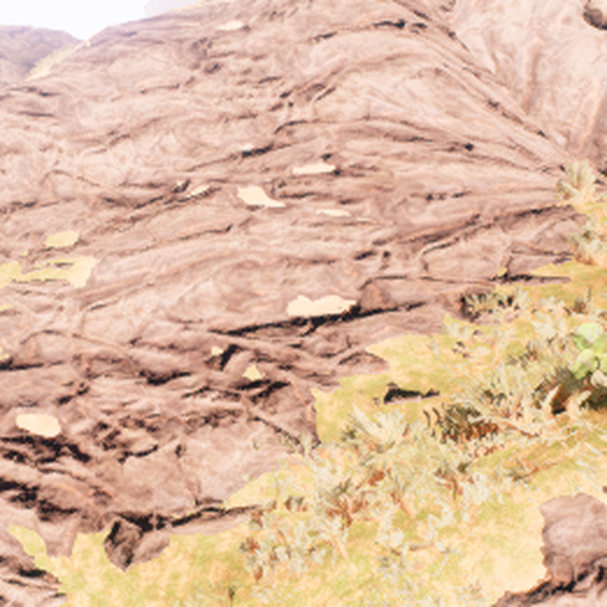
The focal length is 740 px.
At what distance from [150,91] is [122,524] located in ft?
23.5

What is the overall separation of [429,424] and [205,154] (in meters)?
5.37

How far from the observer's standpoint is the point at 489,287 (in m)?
6.45

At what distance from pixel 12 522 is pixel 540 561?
350 cm

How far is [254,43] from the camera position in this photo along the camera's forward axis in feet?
35.4

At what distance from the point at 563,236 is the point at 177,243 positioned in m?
3.55

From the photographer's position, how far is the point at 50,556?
495cm

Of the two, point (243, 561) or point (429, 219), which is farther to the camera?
point (429, 219)

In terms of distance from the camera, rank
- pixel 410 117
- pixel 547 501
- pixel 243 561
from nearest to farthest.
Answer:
1. pixel 547 501
2. pixel 243 561
3. pixel 410 117

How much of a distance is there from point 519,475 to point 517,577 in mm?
600

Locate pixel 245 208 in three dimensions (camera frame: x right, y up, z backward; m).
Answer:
(-0.69, 1.05, -8.12)

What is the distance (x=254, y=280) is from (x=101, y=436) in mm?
2143

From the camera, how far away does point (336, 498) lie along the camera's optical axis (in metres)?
4.36

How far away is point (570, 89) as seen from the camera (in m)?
9.75

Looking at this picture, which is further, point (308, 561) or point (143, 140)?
point (143, 140)

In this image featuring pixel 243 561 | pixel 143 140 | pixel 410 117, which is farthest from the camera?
pixel 143 140

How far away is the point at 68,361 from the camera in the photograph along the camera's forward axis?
21.3ft

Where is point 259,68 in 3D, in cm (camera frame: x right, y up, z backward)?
(-69, 330, -1039)

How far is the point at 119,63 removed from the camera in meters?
11.0

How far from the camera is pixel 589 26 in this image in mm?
10144

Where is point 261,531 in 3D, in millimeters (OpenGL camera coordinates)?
(-310, -1432, -4833)

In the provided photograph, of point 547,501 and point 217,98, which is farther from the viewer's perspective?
point 217,98

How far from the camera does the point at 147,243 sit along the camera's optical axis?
7.90m
